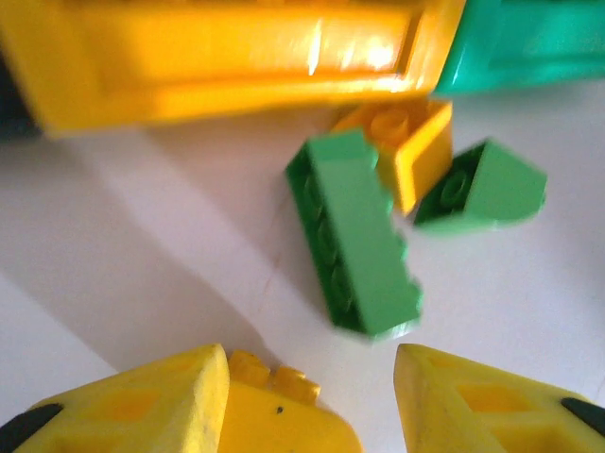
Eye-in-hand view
**Question:** Pushing the yellow lego at (408,131) from its right side in the image, would it travel toward the middle or the edge of the photo?
**Answer:** The middle

**Question:** Scanning this photo from top to bottom, which of the yellow lego at (408,131) or the sloped green lego at (372,296) do you reach last?
**Answer:** The sloped green lego

